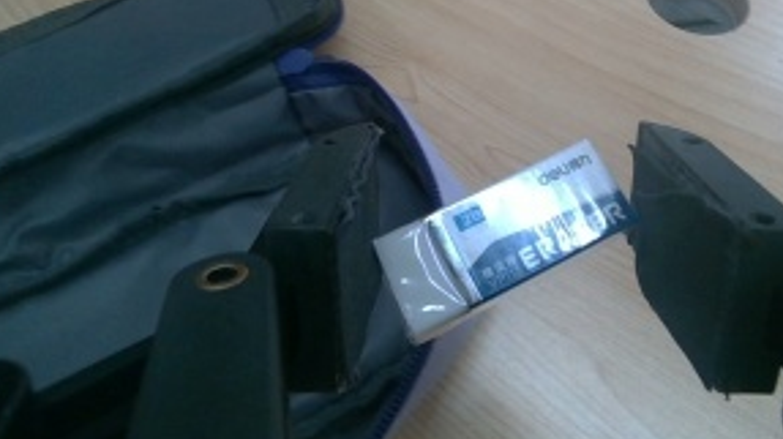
Before I do anything, I need to know how wide the eraser seen at (x=506, y=241) is. Answer in a sentence.
Edge to edge, the eraser seen at (x=506, y=241) spans 1.5 cm.
Tell me how long the eraser seen at (x=506, y=241) is, end to end. Answer in a sentence.
Along its longest axis, the eraser seen at (x=506, y=241) measures 3.9 cm.
If I'm looking through this camera, how far away is the eraser seen at (x=506, y=241)? Answer in a sentence.
The eraser seen at (x=506, y=241) has a depth from the camera of 9.0 cm.
What depth does the camera see the pencil case seen at (x=83, y=124) at? Answer in a sentence.
The estimated depth of the pencil case seen at (x=83, y=124) from the camera is 20.7 cm.
